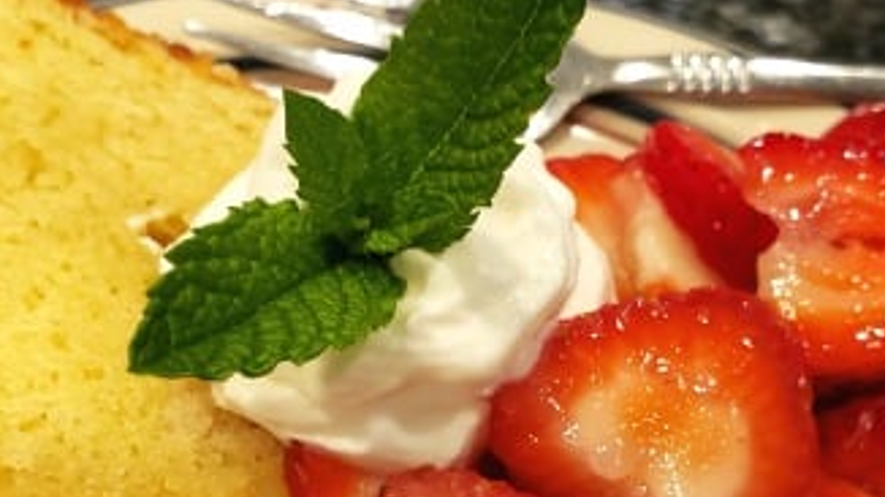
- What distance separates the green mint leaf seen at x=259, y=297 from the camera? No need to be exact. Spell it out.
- Twenty-six centimetres.
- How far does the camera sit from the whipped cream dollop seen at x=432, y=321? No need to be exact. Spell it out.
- Twenty-six centimetres.
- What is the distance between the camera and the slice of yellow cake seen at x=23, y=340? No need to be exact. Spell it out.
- Twenty-nine centimetres.
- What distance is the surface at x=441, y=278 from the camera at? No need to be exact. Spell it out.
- Twenty-six centimetres.
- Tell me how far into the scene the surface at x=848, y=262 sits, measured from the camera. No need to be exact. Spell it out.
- Twenty-eight centimetres.
